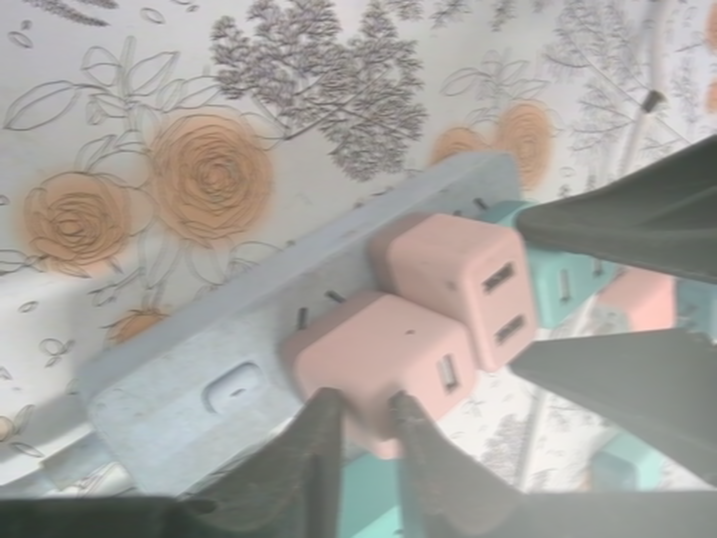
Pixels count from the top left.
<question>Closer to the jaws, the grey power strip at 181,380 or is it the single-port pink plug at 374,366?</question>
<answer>the single-port pink plug</answer>
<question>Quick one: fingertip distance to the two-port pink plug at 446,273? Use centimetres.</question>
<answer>roughly 4.2 cm</answer>
